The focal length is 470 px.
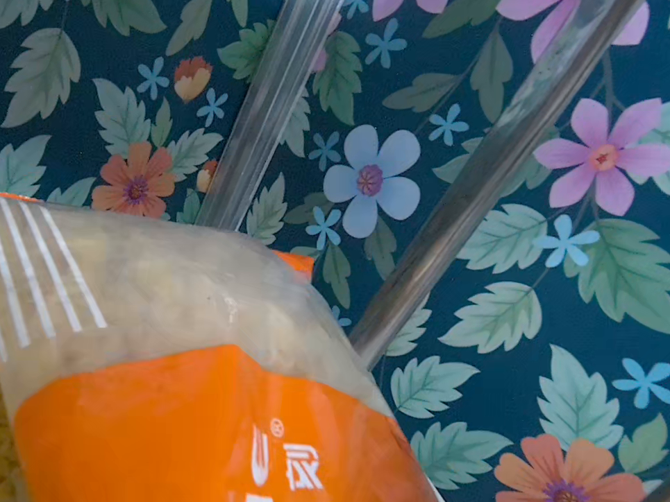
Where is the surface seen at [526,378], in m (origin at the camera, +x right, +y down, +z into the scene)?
(0.132, 0.090, 0.377)

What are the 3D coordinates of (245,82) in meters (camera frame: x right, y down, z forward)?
(-0.088, -0.146, 0.447)

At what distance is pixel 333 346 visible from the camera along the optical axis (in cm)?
16.3

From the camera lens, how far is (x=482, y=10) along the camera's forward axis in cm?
39.2

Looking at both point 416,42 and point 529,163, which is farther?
point 416,42

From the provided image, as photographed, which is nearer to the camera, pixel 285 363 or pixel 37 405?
pixel 37 405

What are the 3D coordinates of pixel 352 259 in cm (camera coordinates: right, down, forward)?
(1.0, 0.9, 44.0)

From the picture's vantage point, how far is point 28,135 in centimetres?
30.2

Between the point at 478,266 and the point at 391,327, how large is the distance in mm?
114

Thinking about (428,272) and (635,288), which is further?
(635,288)

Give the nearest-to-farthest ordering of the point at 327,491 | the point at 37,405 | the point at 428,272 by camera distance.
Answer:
the point at 37,405, the point at 327,491, the point at 428,272

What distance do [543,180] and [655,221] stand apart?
6.4 centimetres

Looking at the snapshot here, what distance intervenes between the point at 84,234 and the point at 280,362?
69 millimetres

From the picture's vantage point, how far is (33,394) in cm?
8.4

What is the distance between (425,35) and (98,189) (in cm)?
28.7

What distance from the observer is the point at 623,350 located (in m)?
0.353

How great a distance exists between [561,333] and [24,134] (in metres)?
0.401

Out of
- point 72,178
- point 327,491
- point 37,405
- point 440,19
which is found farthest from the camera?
point 440,19

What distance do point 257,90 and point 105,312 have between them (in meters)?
0.375

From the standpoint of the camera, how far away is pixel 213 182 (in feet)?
1.554

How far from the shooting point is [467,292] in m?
0.397

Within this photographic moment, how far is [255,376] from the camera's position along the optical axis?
0.398ft

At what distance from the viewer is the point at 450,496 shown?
40.0 centimetres
